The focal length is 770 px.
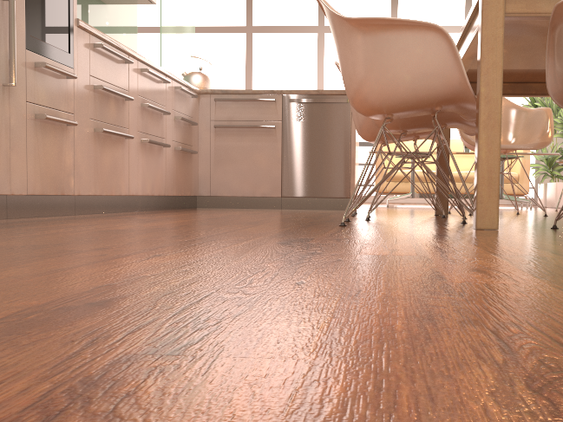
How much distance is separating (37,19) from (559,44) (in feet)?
6.68

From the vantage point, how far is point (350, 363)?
0.48 m

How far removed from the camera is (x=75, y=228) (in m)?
2.28

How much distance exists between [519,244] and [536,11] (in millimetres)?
1114

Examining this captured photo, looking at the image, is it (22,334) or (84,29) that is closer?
(22,334)

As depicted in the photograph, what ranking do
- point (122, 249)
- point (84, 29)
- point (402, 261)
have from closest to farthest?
point (402, 261) < point (122, 249) < point (84, 29)

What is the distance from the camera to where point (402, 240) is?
6.07ft

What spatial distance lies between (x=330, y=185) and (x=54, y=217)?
9.49 ft

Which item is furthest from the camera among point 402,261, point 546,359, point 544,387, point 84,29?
point 84,29

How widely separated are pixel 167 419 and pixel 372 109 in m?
2.52

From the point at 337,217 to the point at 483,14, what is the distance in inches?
56.4

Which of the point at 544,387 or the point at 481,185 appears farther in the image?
the point at 481,185

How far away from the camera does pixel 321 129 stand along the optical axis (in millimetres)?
5753

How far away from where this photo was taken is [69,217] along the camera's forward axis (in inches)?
126

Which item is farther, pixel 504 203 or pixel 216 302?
pixel 504 203

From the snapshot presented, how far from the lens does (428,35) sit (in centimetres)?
263

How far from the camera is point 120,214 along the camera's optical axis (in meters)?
3.82

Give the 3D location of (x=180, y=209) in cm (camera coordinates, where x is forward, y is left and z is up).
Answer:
(531, 70, 1)

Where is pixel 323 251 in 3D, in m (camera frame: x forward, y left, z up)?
(1.44, -0.08, -0.08)

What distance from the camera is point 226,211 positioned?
496 centimetres

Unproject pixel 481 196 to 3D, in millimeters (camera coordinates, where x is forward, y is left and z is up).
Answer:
(2534, -667, 49)

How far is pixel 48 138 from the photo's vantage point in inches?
129

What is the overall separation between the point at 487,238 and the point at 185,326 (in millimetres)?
1498
